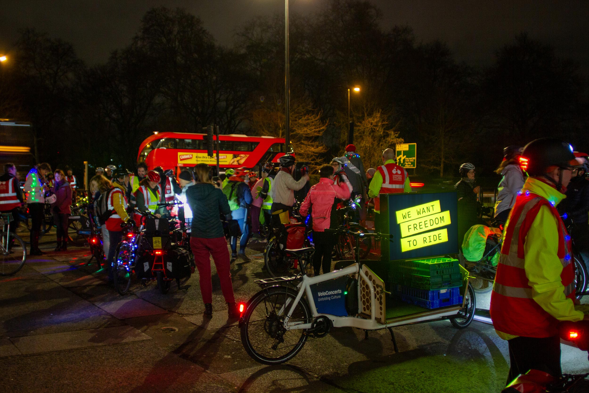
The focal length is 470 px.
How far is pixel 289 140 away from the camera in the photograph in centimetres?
1798

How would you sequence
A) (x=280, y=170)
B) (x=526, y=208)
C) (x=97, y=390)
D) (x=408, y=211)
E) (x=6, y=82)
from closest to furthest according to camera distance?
(x=526, y=208), (x=97, y=390), (x=408, y=211), (x=280, y=170), (x=6, y=82)

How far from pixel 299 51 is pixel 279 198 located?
32.0 metres

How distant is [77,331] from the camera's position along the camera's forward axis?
5.57 m

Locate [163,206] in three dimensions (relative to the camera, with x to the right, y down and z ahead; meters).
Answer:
(-2.29, 0.17, 8.30)

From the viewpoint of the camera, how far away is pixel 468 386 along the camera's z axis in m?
4.14

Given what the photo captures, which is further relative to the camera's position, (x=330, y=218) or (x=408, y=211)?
(x=330, y=218)

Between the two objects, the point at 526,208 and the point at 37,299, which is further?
the point at 37,299

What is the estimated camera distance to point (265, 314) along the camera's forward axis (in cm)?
461

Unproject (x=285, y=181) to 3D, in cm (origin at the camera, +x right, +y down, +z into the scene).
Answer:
(-16, -29, 906)

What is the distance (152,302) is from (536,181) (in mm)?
5731

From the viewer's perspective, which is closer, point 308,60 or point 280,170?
point 280,170

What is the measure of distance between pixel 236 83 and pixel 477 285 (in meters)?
35.9

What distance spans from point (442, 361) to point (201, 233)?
3.21m

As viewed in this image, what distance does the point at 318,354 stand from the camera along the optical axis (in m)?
4.95

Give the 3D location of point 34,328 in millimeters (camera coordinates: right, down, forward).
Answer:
(-3116, 1573, 5676)

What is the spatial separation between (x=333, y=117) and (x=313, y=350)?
3864cm

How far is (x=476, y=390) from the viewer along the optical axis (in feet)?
13.4

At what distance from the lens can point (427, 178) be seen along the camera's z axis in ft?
124

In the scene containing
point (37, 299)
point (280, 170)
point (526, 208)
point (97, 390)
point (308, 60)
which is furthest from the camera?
point (308, 60)

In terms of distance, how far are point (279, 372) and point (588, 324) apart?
2.89 meters

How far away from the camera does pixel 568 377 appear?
2.42 metres

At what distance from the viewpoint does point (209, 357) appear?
4840 millimetres
